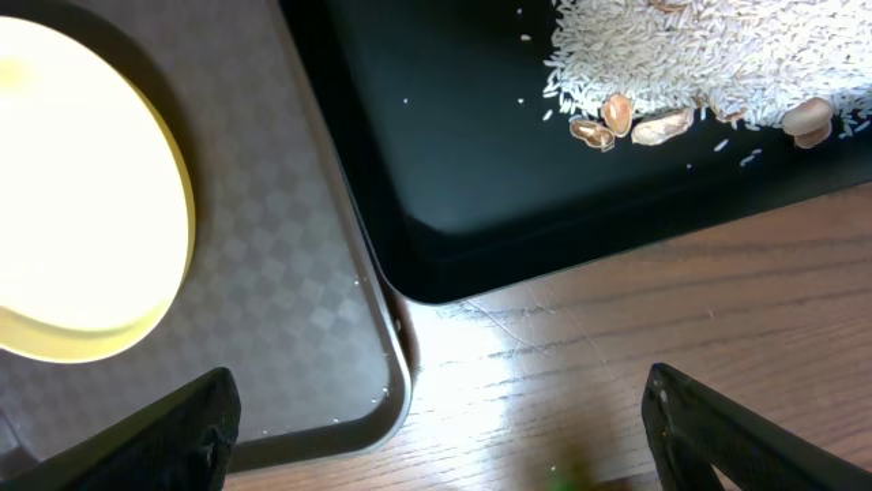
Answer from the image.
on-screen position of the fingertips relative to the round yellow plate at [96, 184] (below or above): below
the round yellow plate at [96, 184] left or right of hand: left
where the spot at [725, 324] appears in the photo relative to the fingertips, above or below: above
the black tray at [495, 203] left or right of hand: right
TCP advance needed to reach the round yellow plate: 16.7cm
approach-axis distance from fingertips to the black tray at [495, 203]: 14.4cm
